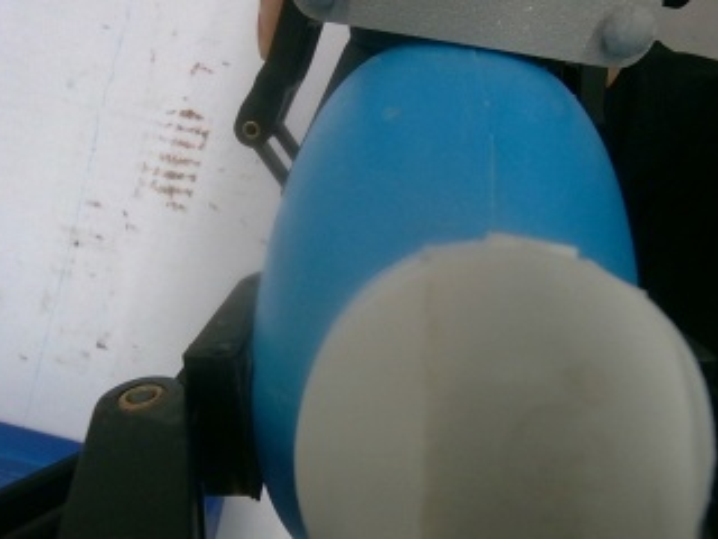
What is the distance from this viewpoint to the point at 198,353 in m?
0.08

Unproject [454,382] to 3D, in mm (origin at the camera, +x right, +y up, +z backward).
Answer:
(12, -14, -60)

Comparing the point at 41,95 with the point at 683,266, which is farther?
the point at 683,266

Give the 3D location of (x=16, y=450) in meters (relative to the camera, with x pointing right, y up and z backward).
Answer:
(-0.234, -0.124, -0.339)

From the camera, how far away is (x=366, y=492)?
0.201 ft

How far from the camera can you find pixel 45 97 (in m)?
0.35

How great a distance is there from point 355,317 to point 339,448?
1.7 cm

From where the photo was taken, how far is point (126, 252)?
361mm

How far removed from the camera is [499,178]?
0.246 feet

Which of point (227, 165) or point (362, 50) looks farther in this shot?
point (227, 165)

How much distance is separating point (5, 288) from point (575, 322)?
41.8 centimetres

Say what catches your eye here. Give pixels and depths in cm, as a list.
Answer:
- white cap [505, 394]: 5.9 cm

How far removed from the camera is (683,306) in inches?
15.47

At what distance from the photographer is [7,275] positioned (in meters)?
0.36

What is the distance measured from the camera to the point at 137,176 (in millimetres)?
357

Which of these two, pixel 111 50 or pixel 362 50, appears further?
pixel 111 50

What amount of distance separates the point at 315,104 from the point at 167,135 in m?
0.11

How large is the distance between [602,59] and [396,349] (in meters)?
0.10
